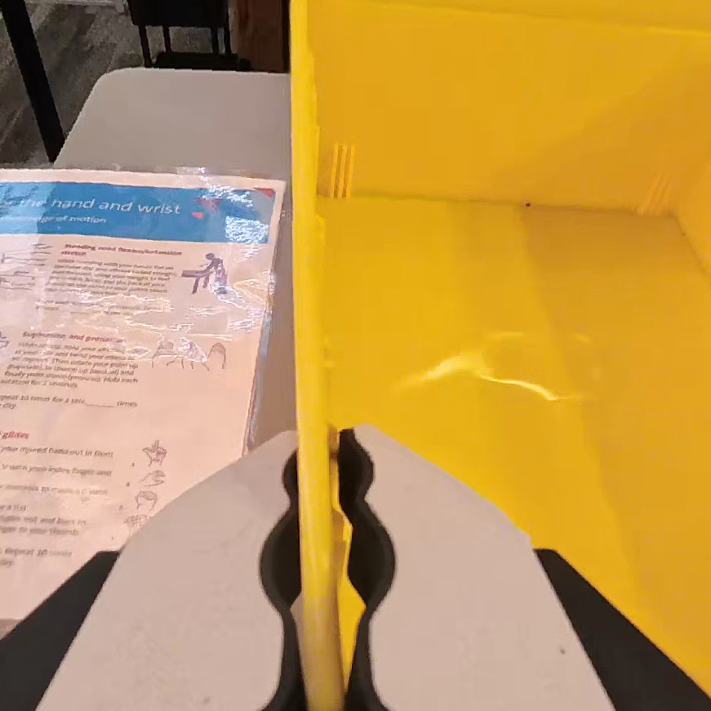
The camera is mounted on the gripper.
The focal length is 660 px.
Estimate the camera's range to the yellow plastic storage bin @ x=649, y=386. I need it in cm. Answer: Its depth is about 26.5 cm.
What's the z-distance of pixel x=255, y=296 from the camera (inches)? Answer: Somewhere near 13.0 in.
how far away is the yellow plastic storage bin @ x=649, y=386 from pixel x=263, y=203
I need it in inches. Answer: Somewhere around 9.0 in.
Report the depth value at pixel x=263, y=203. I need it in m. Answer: Somewhere near 0.389 m.
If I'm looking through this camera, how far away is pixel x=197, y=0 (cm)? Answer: 191.2 cm or so.
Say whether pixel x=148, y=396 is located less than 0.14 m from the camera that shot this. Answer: no
